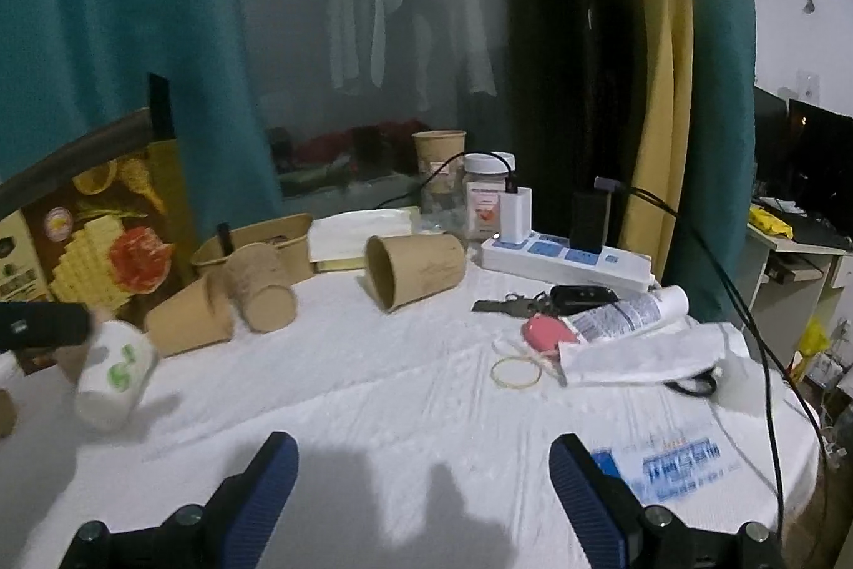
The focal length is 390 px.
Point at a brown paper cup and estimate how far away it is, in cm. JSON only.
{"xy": [407, 268], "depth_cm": 34.5}
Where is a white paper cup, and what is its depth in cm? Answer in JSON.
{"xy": [122, 355], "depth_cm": 27.2}
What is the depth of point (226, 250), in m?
0.47
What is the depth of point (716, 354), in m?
0.24
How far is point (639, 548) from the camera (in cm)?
6.2
